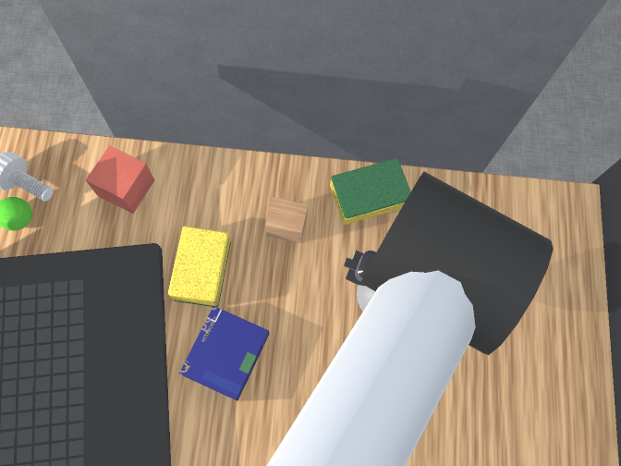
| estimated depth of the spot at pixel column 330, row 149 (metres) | 1.48 |
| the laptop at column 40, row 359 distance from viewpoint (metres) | 0.74 |
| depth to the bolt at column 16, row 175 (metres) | 0.80 |
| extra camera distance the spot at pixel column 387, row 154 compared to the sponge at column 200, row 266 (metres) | 0.72 |
